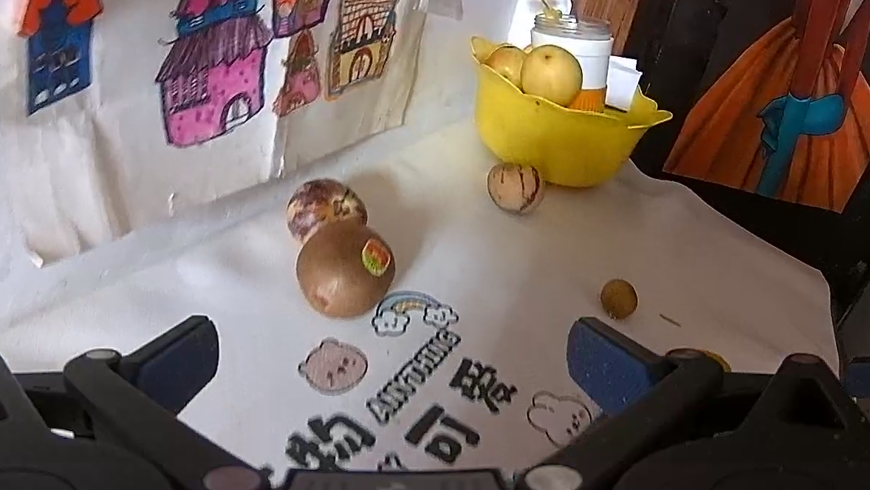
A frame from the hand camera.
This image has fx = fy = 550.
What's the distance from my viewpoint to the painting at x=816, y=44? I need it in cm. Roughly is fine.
76 centimetres
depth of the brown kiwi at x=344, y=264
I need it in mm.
304 millimetres
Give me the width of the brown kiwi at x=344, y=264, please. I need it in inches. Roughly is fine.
2 inches
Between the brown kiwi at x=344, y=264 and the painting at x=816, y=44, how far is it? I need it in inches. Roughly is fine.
39 inches
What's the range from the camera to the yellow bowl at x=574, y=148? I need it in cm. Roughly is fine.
49 centimetres
